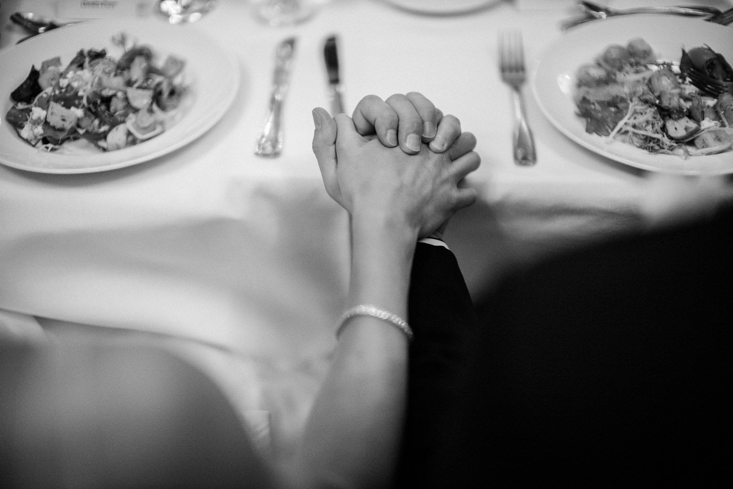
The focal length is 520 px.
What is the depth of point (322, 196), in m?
0.551
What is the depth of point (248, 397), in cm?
55.5
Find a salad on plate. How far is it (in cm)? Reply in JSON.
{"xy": [99, 99], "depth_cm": 56.4}
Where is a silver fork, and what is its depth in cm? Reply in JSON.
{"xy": [515, 83], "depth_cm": 59.3}
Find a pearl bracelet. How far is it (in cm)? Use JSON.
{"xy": [375, 314], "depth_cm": 45.2}
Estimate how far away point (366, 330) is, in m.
0.445
